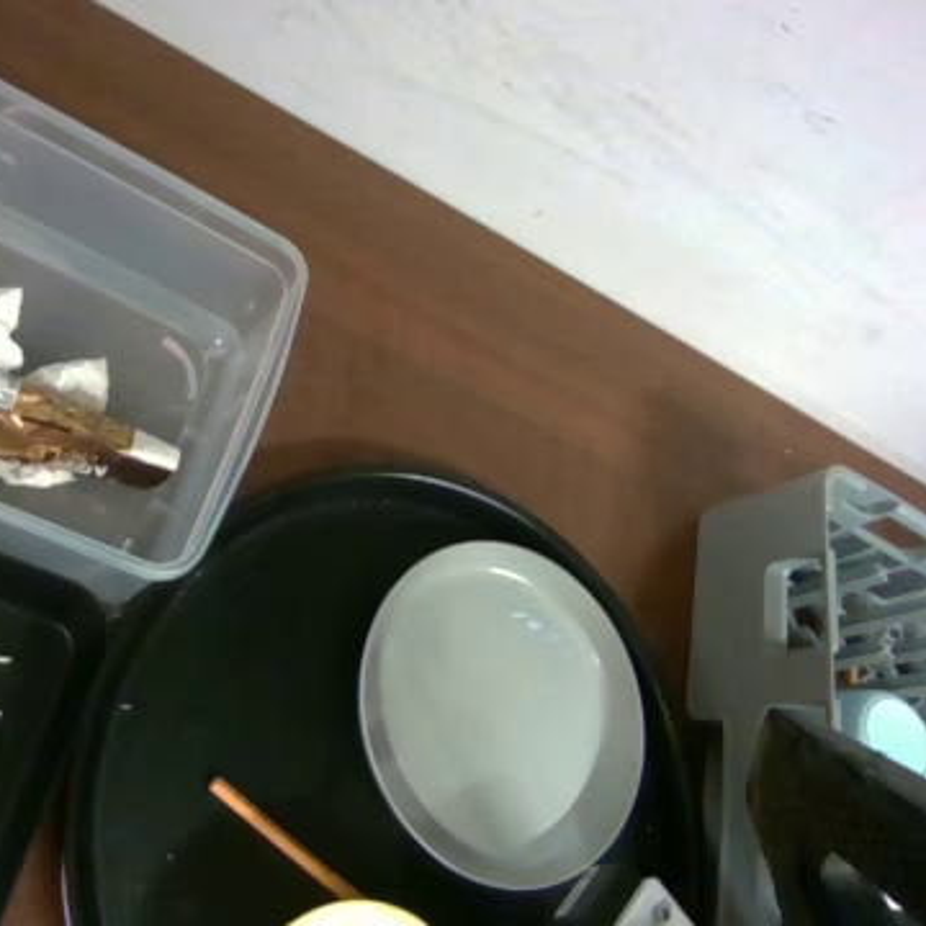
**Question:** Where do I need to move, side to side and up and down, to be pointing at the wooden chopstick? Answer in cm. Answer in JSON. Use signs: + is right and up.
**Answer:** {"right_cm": -6.4, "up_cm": -24.9}

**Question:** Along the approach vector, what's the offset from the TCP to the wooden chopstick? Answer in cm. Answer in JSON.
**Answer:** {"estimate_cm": 22.6}

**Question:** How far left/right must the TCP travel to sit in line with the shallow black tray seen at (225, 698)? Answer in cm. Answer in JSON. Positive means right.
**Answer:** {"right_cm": -6.7}

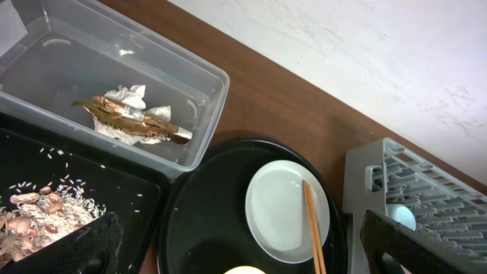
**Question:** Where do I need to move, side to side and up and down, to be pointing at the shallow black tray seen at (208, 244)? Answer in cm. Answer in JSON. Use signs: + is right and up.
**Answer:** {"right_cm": -5.9, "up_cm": -26.5}

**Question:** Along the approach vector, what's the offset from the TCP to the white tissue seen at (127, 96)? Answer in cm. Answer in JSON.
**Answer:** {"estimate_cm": 29.9}

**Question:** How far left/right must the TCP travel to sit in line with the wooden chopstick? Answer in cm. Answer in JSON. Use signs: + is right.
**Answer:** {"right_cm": 13.2}

